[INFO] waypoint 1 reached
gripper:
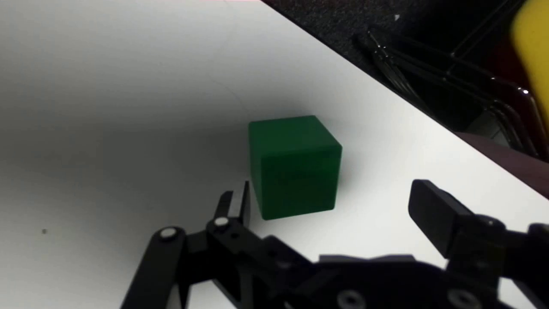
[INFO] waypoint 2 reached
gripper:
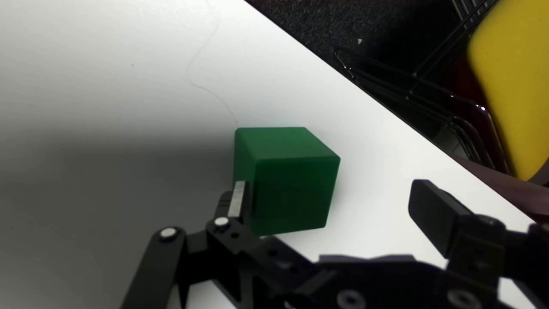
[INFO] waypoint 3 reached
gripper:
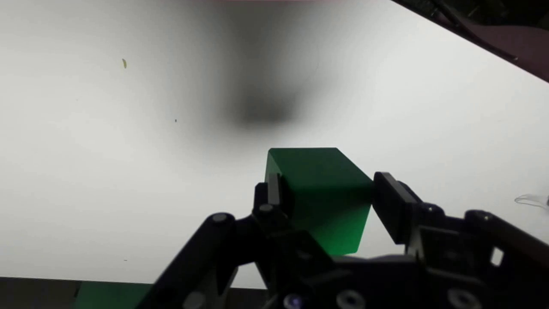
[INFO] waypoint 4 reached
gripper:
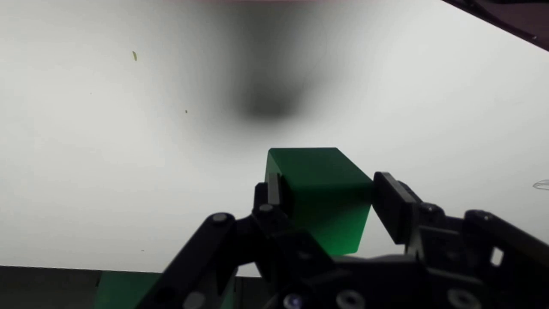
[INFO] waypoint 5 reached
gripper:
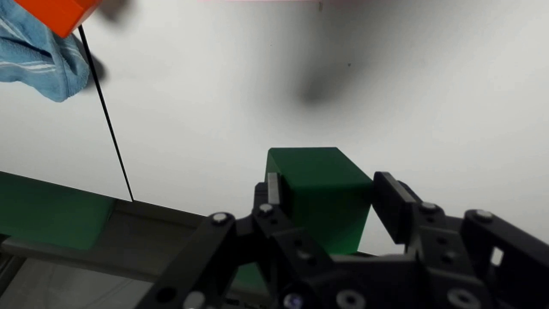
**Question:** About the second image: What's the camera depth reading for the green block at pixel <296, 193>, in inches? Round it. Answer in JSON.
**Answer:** {"estimate_in": 7}

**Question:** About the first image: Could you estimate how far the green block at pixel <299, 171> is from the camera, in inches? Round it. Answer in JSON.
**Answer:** {"estimate_in": 7}

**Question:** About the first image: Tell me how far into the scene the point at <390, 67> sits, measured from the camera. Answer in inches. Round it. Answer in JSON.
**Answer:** {"estimate_in": 39}

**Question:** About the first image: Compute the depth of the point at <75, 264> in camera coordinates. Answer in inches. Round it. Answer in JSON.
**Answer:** {"estimate_in": 9}

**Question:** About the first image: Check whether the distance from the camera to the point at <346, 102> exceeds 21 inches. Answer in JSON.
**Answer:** {"estimate": false}

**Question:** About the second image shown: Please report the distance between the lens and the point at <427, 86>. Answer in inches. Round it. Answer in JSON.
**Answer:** {"estimate_in": 26}

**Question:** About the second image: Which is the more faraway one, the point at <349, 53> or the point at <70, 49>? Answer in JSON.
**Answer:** {"estimate": "point at <349, 53>"}

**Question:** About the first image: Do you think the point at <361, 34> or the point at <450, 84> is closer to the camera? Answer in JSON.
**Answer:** {"estimate": "point at <450, 84>"}

